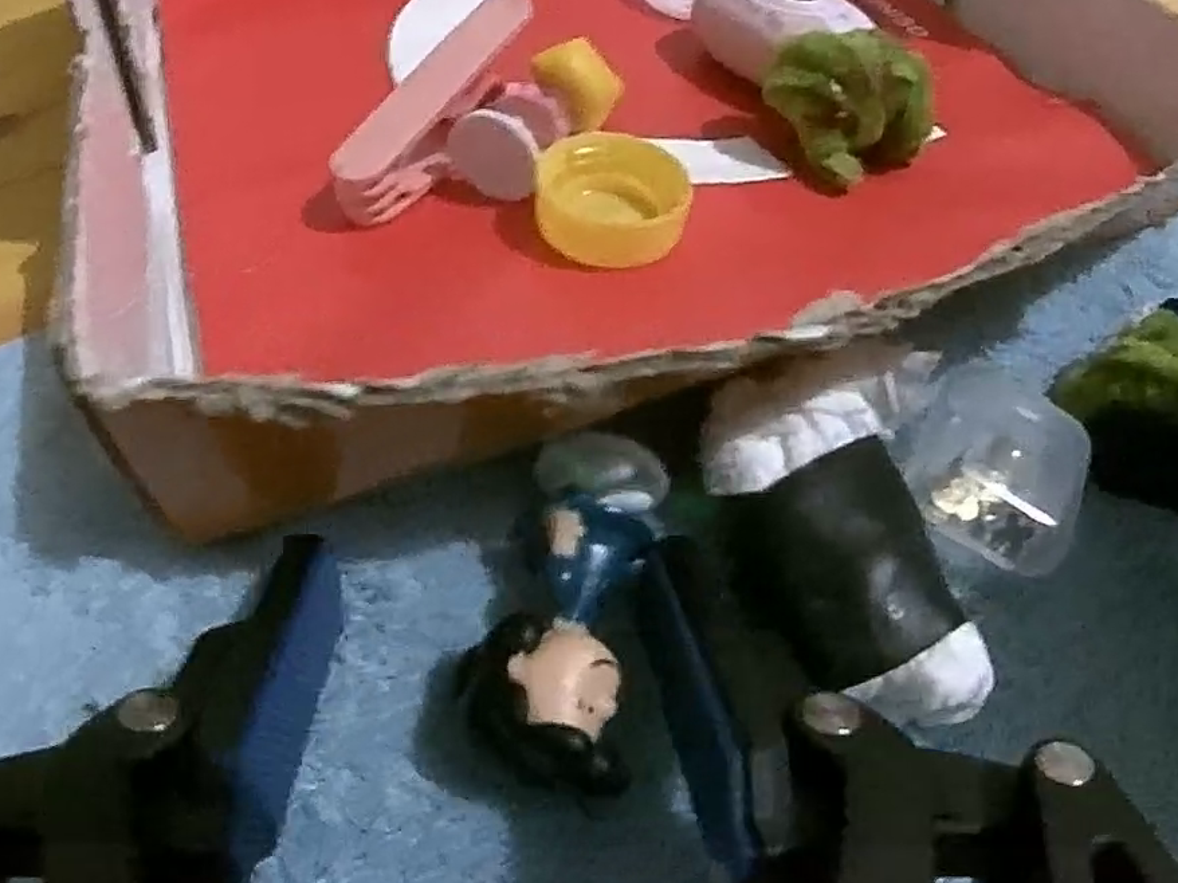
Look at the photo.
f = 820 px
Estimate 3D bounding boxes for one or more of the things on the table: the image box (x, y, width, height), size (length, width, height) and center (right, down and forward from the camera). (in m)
1. small doll figurine: [459, 612, 170, 185]; [0.024, 0.020, 0.016]; [-0.006, 0.037, 0.109] m

